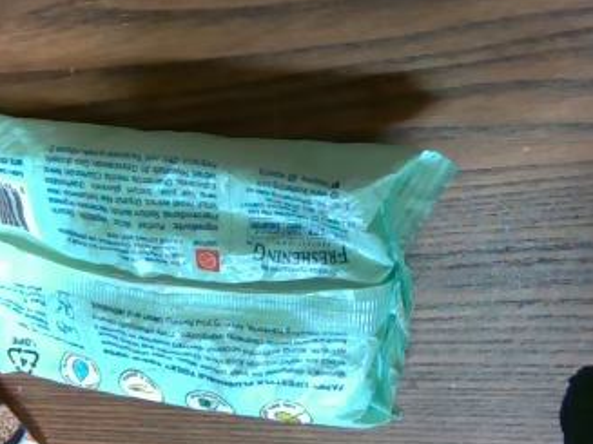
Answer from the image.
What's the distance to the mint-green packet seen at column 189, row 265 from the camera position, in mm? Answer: 131
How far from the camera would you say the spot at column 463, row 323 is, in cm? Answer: 15.7
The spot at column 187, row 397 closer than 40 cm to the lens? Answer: yes
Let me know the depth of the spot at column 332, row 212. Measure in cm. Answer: 12.0
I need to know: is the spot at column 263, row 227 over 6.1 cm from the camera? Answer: yes
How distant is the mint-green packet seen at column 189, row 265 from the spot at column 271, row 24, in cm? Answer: 5.6
